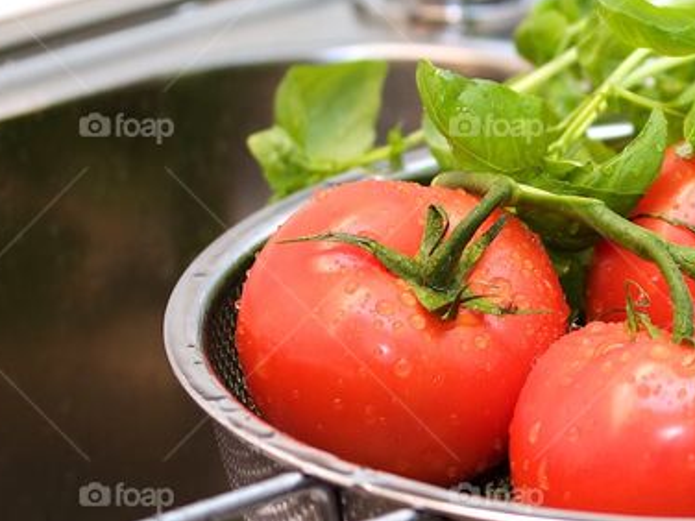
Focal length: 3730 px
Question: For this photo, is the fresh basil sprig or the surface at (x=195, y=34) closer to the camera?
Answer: fresh basil sprig

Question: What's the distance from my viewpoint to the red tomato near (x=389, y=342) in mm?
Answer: 727

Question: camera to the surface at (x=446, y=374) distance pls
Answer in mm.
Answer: 731

